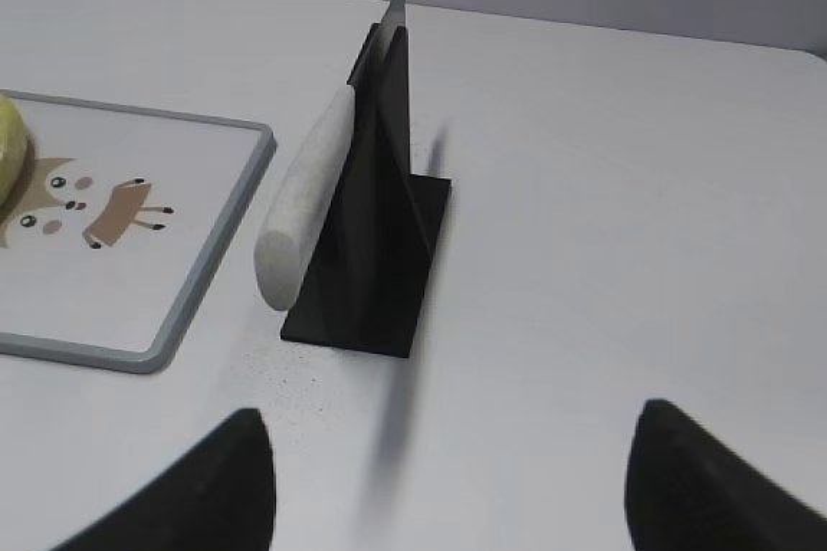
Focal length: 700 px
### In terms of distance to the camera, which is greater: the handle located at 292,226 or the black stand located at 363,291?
Of the pair the handle located at 292,226 and the black stand located at 363,291, the one farther out is the black stand.

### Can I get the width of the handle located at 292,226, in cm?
The estimated width of the handle located at 292,226 is 2 cm.

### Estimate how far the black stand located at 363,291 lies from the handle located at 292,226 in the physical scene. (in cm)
The Euclidean distance from the handle located at 292,226 to the black stand located at 363,291 measures 13 cm.

